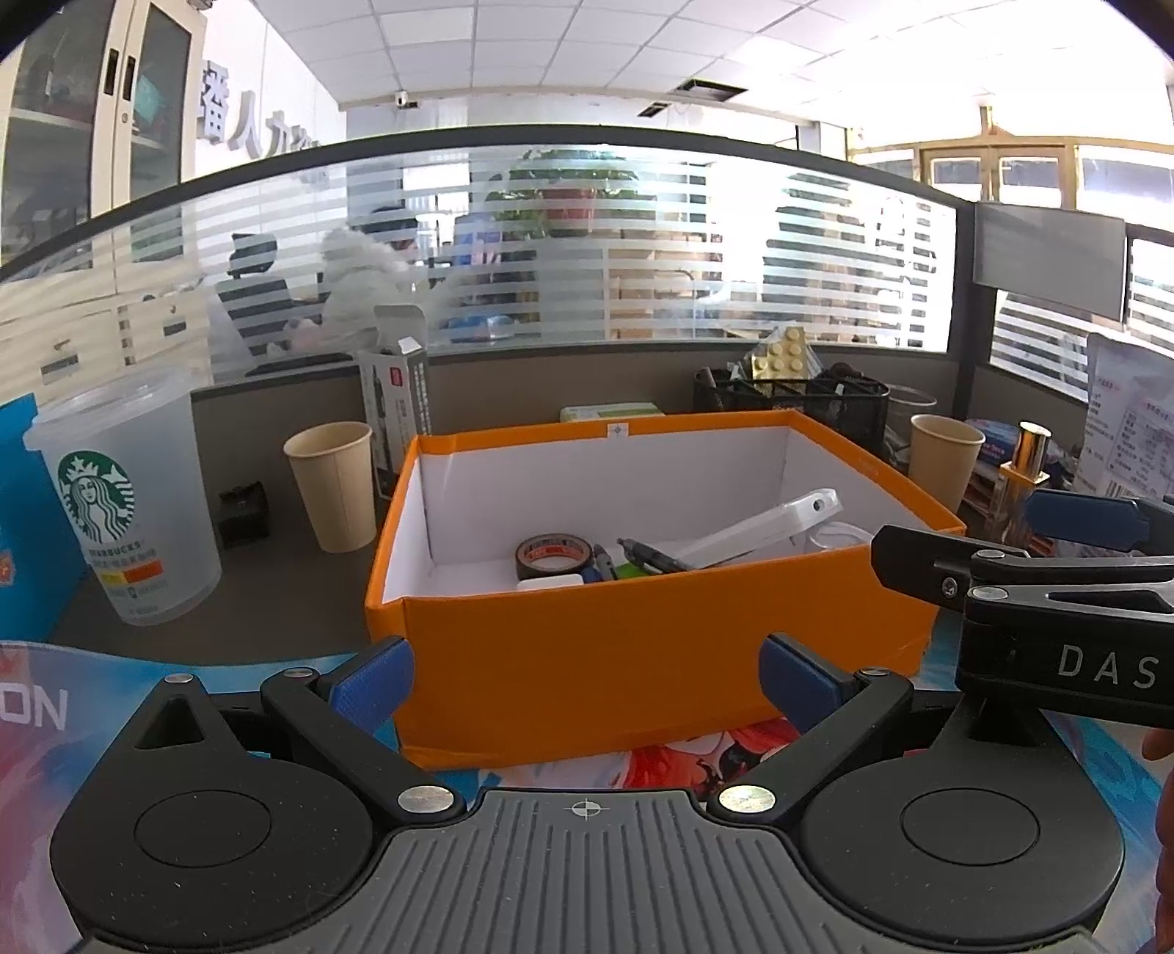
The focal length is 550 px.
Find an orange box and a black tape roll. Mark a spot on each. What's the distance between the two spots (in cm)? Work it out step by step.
Orange box: at (625, 664), depth ≈ 21.8 cm
Black tape roll: at (548, 544), depth ≈ 40.7 cm
Offset in the image plane ≈ 5.8 cm
Depth offset = 40.7 - 21.8 = 18.9 cm
Total distance = sqrt(offset in the image plane^2 + depth offset^2) = sqrt(5.8^2 + 18.9^2) = 19.8 cm
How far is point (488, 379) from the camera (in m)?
0.509
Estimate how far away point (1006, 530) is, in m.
0.363
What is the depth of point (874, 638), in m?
0.248
